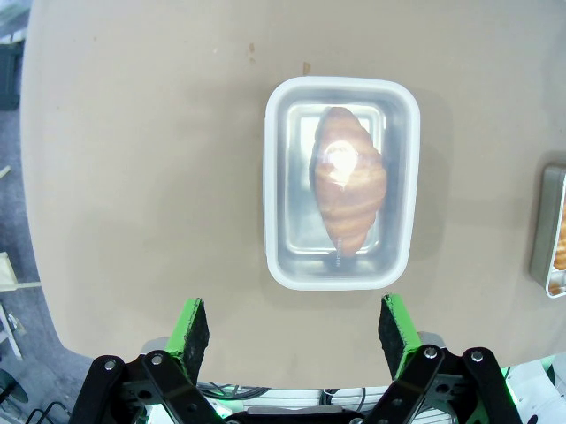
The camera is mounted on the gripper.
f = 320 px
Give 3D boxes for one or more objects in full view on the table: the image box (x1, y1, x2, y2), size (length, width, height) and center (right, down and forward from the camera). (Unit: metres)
clear plastic lidded container: [264, 77, 420, 290]; [0.198, 0.139, 0.053]; [0.054, -0.025, 0.301] m

